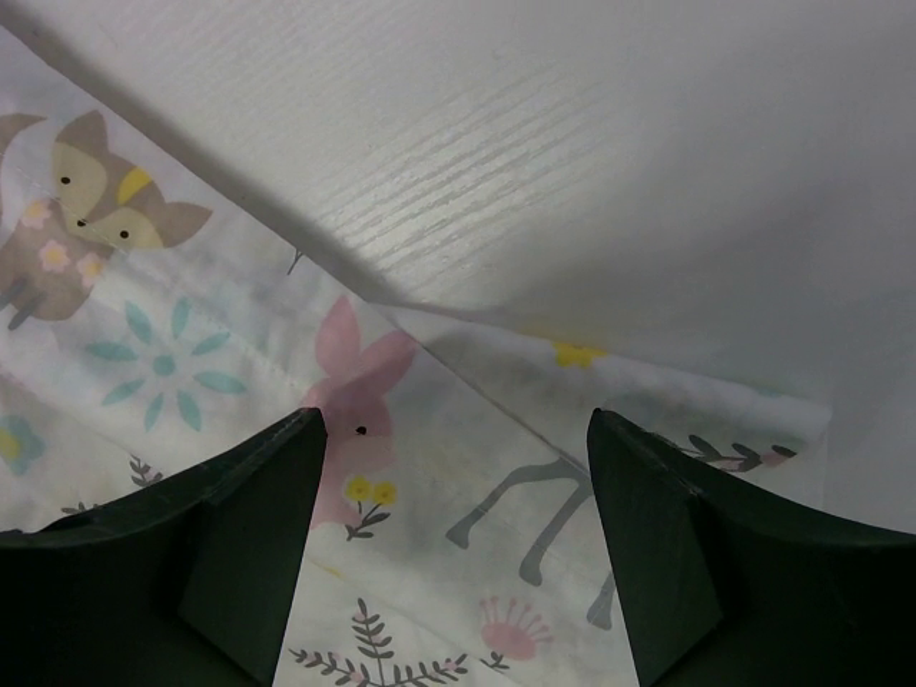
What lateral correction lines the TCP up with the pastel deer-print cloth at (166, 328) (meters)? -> 0.084 meters left
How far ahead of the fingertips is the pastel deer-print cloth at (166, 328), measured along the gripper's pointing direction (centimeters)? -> 2.8 centimeters
